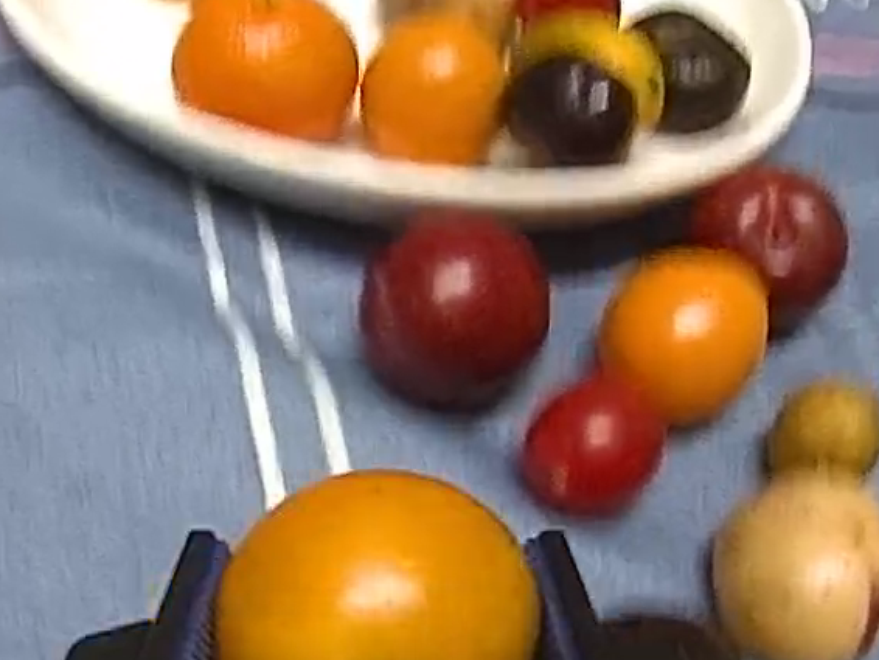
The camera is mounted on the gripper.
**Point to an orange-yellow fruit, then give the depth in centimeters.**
x=376, y=643, 9 centimetres

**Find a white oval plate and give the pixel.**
x=93, y=11

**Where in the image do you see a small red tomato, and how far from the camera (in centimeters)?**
x=590, y=441, 17 centimetres

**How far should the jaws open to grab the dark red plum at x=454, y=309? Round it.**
about 4 centimetres

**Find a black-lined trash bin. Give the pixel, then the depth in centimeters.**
not visible

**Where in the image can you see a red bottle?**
not in the image

